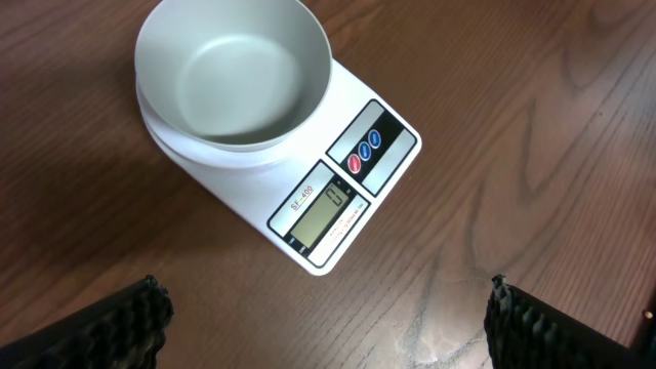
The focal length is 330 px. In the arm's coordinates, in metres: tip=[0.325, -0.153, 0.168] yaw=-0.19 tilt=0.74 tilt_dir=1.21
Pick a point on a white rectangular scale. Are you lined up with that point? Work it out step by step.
White rectangular scale: pixel (309, 198)
Where the gripper would land, going straight down: (294, 286)
Gap right in the picture: about 0.008 m
Gap up in the picture: about 0.067 m
Picture right, in the arm's axes = (cos(yaw), sin(yaw)) = (cos(-0.19), sin(-0.19)) = (0.982, -0.189)
Picture up, in the arm's axes = (-sin(yaw), cos(yaw)) = (0.189, 0.982)
Move = gap right * picture right + gap up * picture up = 0.008 * (0.982, -0.189) + 0.067 * (0.189, 0.982) = (0.021, 0.064) m
Goal = tip + move = (0.325, -0.153) + (0.021, 0.064) = (0.346, -0.089) m
Distance to move = sqrt(0.021^2 + 0.064^2) = 0.067 m
Lined up (within 0.02 m)? 0.067 >= 0.02, so no
